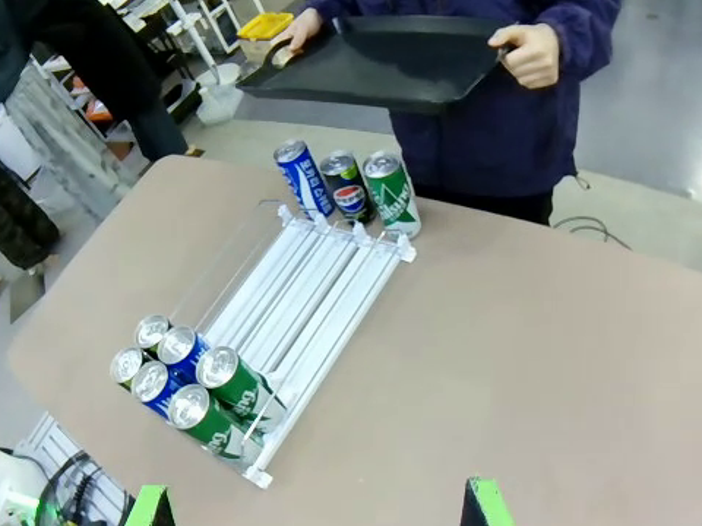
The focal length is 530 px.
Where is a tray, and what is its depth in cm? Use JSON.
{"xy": [395, 63], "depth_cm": 68.8}
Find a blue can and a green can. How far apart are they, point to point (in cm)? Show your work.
Blue can: at (180, 348), depth ≈ 59.7 cm
Green can: at (233, 382), depth ≈ 55.7 cm
Offset across the image ≈ 7.7 cm
Depth offset = 59.7 − 55.7 = 4.0 cm
Total distance = √(offset across the image² + depth offset²) = √(7.7² + 4.0²) = 8.7 cm
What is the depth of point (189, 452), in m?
0.692
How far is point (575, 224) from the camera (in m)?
1.733
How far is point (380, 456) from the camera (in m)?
0.597
